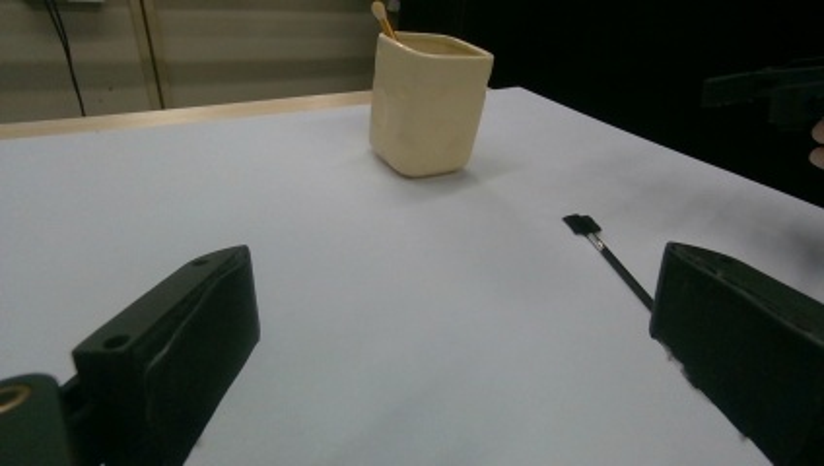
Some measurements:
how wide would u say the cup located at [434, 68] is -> 97 mm.
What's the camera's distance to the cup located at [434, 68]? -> 327 mm.
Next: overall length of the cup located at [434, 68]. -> 136 mm.
